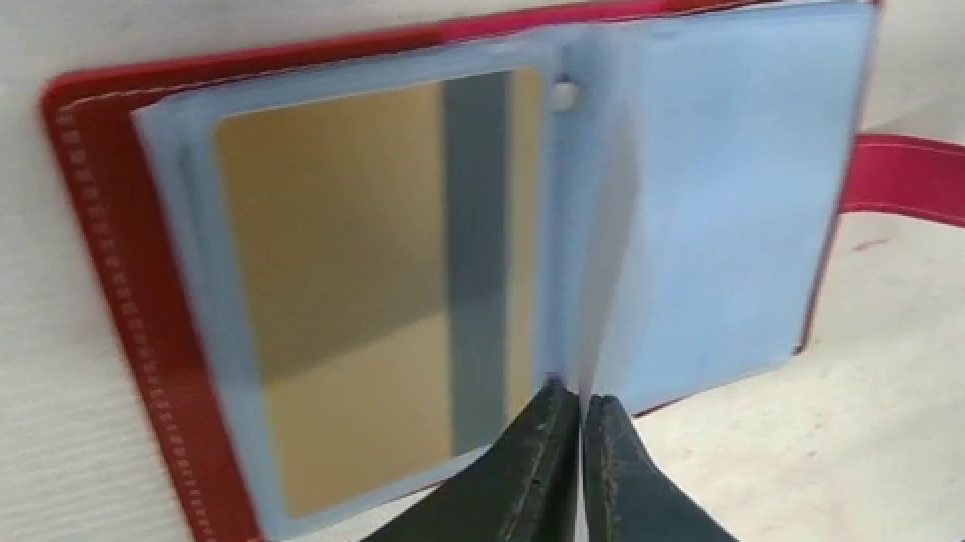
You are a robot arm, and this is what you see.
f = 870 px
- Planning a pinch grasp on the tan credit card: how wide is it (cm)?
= 5.3
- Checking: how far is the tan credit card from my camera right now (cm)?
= 14.3
